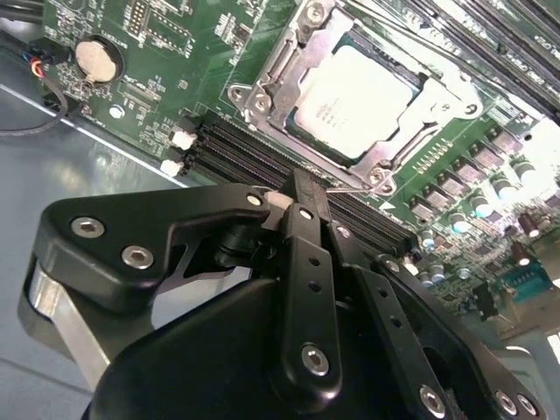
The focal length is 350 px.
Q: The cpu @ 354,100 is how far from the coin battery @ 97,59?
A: 12.5 cm
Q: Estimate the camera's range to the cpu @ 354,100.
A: 15.8 cm
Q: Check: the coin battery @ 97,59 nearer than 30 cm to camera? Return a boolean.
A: true
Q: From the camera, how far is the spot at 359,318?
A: 9.1 cm
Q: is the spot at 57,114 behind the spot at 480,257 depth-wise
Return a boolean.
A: false
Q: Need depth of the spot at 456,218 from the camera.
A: 19.3 cm
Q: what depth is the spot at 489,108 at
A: 15.8 cm
